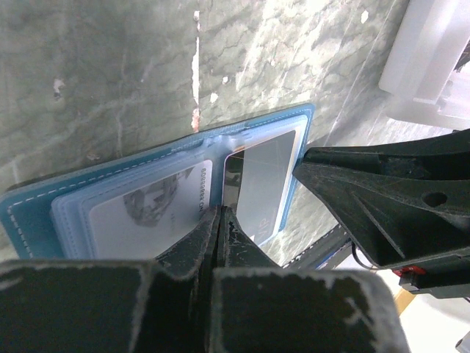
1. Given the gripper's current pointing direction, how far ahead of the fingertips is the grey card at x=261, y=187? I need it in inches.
1.0
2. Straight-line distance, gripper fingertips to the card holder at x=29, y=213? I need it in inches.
3.5
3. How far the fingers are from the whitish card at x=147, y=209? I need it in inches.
1.9
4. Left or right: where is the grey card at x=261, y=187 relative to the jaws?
right
